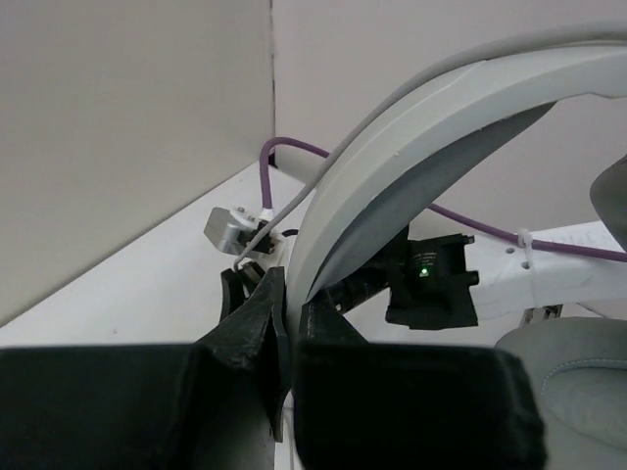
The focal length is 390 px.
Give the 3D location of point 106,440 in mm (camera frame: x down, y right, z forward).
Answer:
(16, -16, 30)

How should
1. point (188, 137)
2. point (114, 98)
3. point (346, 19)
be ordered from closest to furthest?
point (114, 98) < point (346, 19) < point (188, 137)

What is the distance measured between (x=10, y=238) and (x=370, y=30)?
0.675 meters

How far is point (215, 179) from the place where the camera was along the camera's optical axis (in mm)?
886

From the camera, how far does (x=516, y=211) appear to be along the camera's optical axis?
72.1cm

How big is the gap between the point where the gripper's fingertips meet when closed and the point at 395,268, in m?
0.202

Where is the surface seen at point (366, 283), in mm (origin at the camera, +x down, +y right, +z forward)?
(41, 49, 354)

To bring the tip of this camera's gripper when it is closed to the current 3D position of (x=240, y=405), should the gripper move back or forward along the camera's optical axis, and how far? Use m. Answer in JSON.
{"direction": "back", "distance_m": 0.096}

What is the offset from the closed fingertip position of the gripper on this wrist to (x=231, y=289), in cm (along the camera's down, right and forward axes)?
(2.7, -6.4, 18.0)

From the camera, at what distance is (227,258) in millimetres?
759

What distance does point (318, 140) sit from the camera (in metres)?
0.909

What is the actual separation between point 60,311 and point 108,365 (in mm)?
744

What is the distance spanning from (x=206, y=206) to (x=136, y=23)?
386mm

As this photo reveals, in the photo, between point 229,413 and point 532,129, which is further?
point 532,129

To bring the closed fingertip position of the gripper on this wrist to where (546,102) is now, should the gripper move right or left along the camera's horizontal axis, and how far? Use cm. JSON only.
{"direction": "right", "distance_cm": 5.5}

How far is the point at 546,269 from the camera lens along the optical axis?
0.308 m

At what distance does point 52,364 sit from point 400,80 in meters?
0.762

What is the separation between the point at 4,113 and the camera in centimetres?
47.7

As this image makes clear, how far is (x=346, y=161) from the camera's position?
0.105 m

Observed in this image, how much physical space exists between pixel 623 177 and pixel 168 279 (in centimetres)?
70.2

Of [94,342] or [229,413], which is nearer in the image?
[229,413]

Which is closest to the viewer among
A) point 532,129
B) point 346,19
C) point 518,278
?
point 518,278

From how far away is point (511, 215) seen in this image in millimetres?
732

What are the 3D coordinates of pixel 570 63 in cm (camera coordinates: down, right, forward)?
(-3.5, 5.2, 7.7)

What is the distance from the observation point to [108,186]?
658 mm

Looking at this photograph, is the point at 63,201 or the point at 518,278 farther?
the point at 63,201

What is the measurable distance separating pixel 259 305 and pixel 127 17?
0.604 metres
